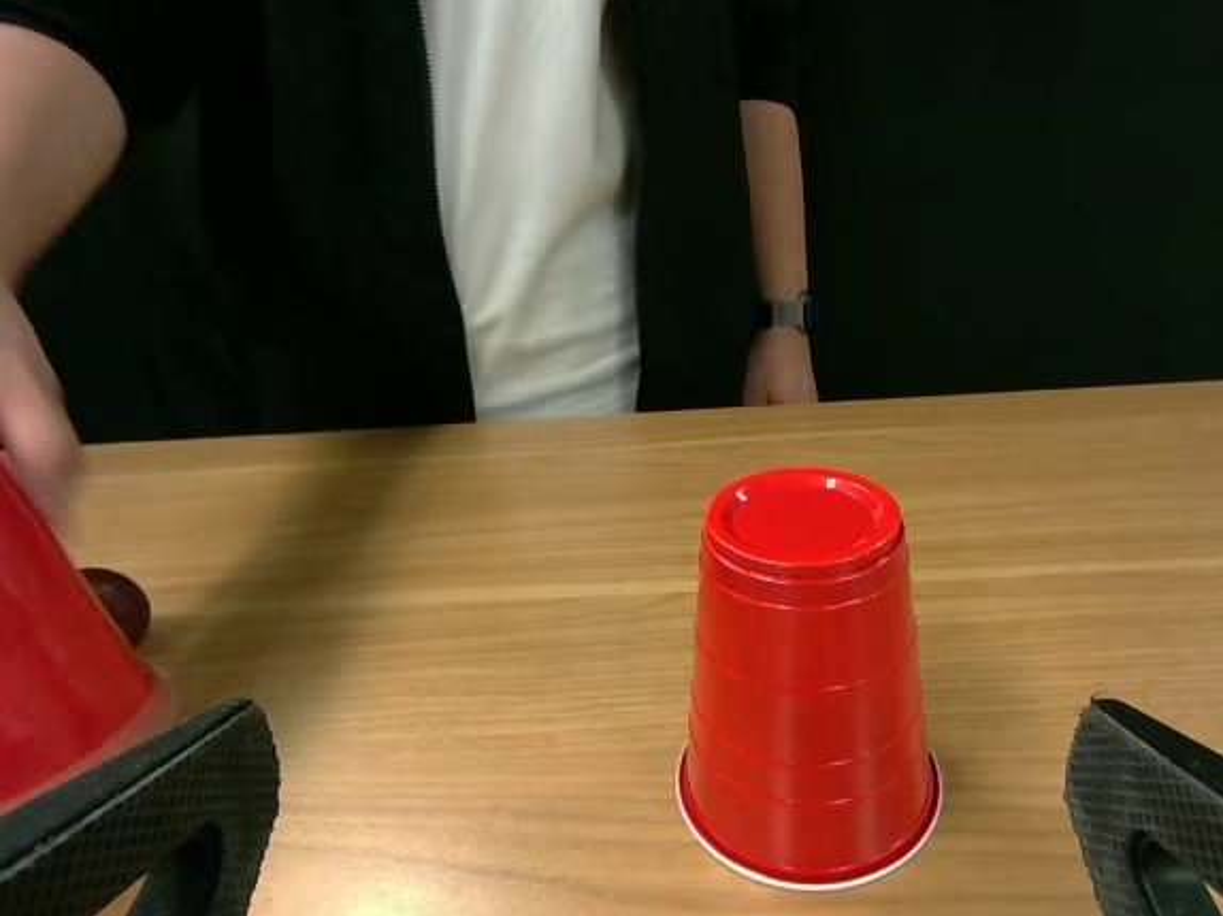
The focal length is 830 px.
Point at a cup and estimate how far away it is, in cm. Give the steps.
Location: (806, 776)
Endpoints: (762, 474), (824, 889)
Apparent span = sqrt((824 - 762)**2 + (889 - 474)**2) = 420 px
Actual span ~ 13.8 cm
Distance from the camera = focal length * actual span / apparent span = 830 * 13.8 / 420 = 27.3 cm
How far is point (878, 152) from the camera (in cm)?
76.7
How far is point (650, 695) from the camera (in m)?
0.357
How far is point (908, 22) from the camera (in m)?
0.726
